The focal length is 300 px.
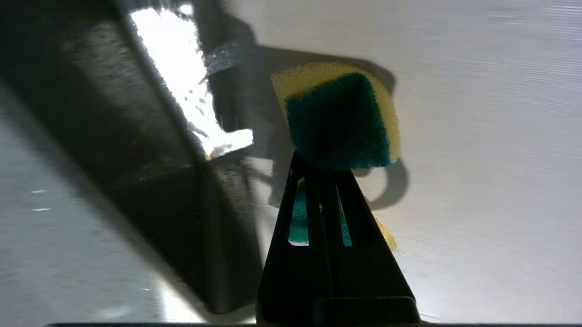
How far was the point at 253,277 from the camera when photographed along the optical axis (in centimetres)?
26.4

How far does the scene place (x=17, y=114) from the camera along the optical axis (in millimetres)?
114

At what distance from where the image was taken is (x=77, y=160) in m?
0.139

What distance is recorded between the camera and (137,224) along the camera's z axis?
0.561 feet

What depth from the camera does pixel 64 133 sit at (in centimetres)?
13.8

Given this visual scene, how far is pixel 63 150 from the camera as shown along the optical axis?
0.433ft

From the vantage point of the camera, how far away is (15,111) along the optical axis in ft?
0.373

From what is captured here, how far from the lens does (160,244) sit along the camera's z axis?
0.638 feet
